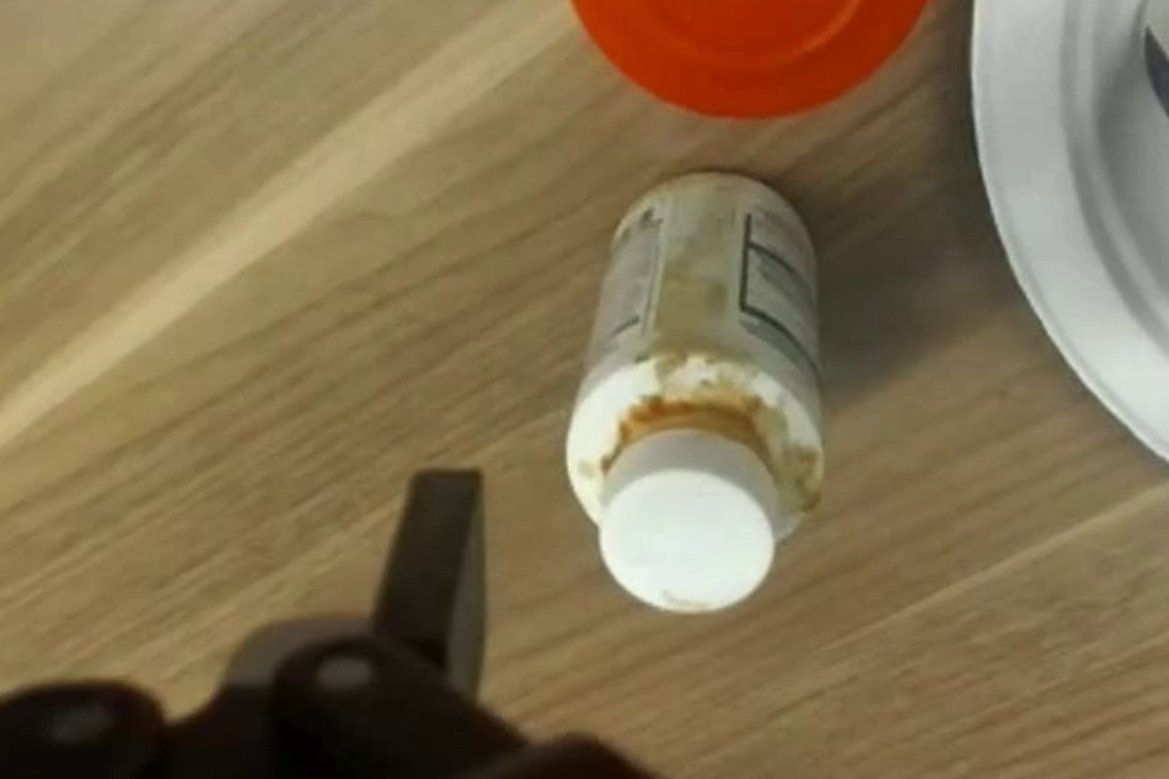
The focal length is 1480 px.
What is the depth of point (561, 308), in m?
0.316
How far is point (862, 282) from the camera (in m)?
0.303
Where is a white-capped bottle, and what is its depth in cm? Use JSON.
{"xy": [692, 446], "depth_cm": 22.2}
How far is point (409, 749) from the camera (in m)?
0.105
